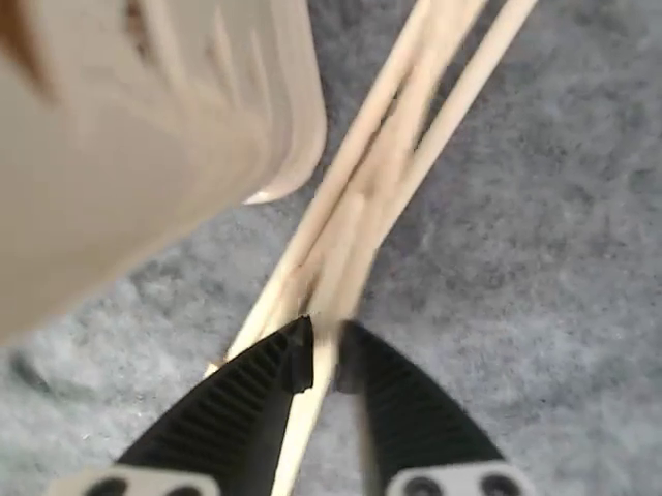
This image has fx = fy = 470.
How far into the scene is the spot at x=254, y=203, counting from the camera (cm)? 12.5 cm
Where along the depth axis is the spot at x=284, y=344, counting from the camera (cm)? 11.6 cm
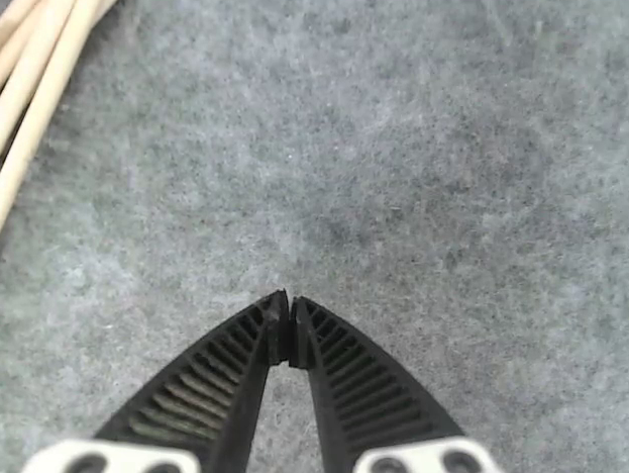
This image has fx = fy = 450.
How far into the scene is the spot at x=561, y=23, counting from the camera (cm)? 14.5 cm
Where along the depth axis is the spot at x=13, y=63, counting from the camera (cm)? 13.7 cm
